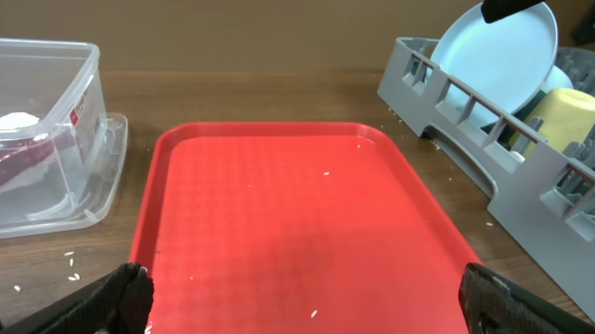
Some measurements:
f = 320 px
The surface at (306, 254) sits 12 inches from the camera.
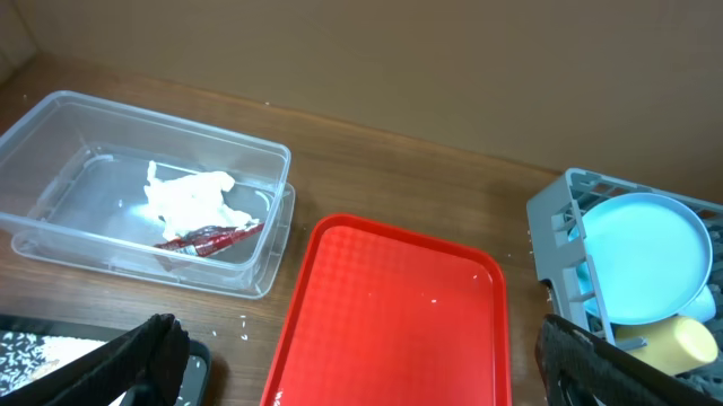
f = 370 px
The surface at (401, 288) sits 21 inches from the camera.
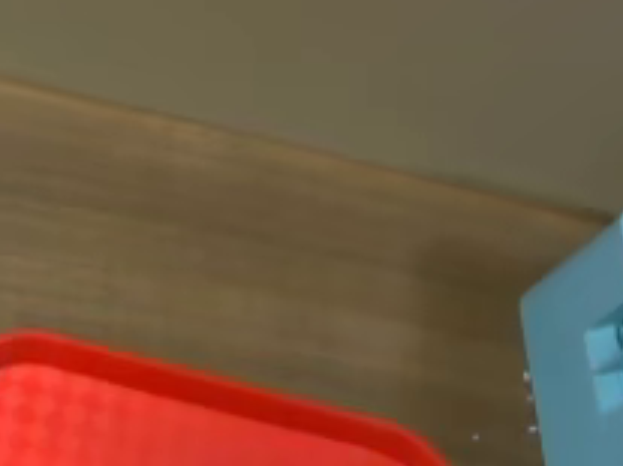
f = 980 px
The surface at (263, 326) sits 24 inches from the camera.
